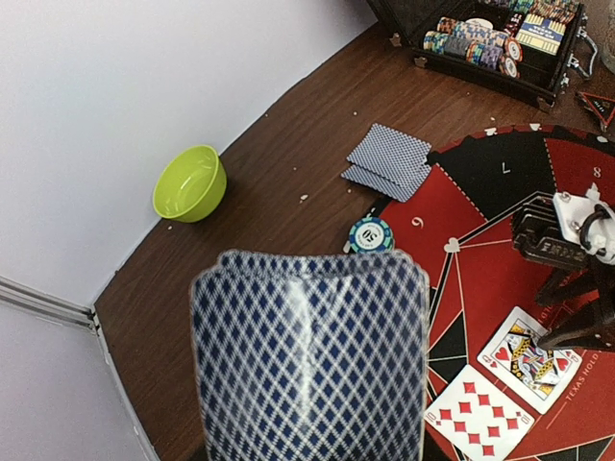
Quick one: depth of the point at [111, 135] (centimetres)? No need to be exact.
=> 35 cm
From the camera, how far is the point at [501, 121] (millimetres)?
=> 328 mm
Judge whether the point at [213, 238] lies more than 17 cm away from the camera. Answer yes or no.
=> yes
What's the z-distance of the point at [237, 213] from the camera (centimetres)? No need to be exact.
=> 41 cm
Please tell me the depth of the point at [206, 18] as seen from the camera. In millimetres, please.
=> 335 mm
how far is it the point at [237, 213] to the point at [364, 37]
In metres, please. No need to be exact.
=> 0.37 m
